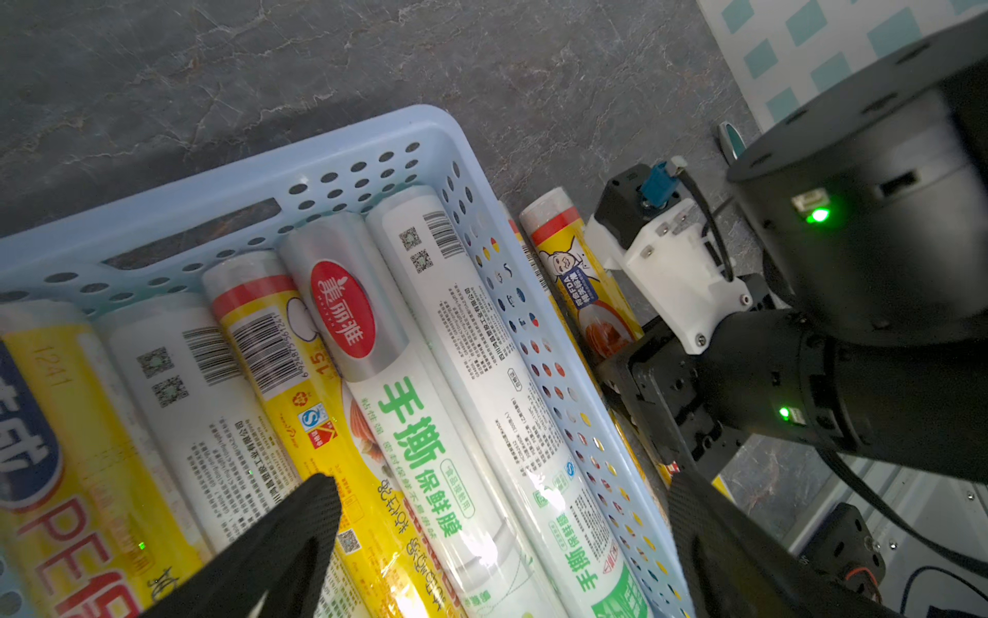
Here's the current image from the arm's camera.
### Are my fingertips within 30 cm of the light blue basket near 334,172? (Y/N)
Y

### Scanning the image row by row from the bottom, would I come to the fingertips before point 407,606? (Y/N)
N

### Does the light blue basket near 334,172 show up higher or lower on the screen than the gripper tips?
higher

